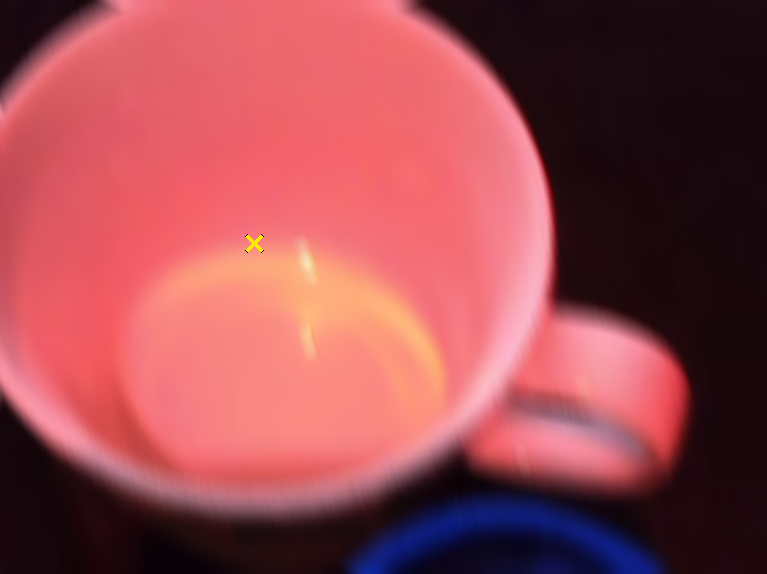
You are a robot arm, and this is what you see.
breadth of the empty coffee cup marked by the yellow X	8.1 centimetres
